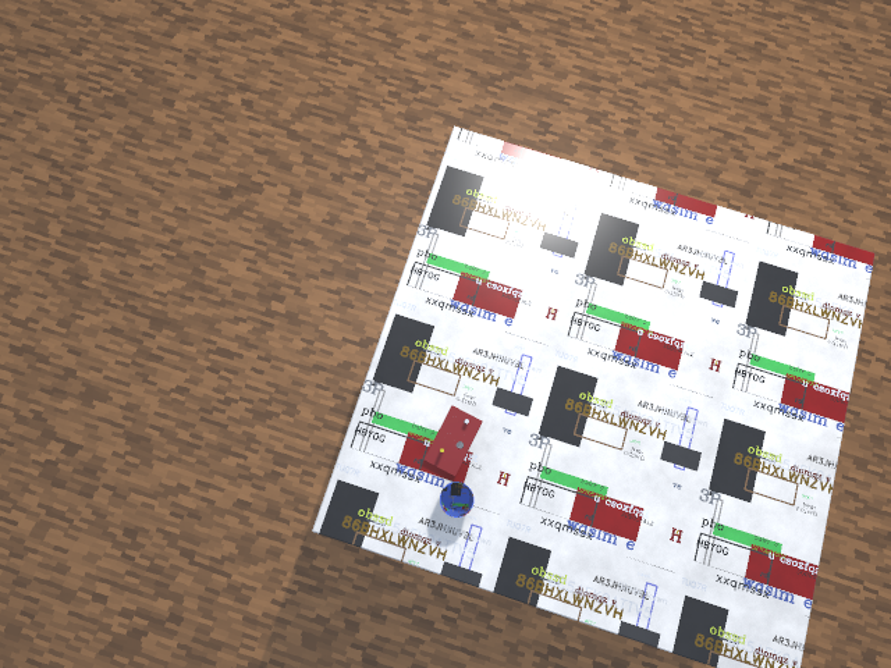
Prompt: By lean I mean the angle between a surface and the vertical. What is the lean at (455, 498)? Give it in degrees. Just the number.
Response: 90

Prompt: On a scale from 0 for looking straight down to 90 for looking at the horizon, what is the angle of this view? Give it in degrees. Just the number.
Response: 11

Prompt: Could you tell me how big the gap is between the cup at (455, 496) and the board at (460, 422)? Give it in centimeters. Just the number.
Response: 0.7

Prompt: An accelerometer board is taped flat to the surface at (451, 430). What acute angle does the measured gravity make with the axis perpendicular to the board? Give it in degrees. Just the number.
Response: 0

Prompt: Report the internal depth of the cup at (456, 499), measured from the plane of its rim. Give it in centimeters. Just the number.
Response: 4.3

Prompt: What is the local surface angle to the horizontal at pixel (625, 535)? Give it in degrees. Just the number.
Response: 0

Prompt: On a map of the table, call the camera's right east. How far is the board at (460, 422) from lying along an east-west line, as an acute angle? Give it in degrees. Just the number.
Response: 63

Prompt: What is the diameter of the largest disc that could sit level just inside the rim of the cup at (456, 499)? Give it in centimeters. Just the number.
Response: 4.5

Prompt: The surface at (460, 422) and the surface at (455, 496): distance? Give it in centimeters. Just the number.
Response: 10.4

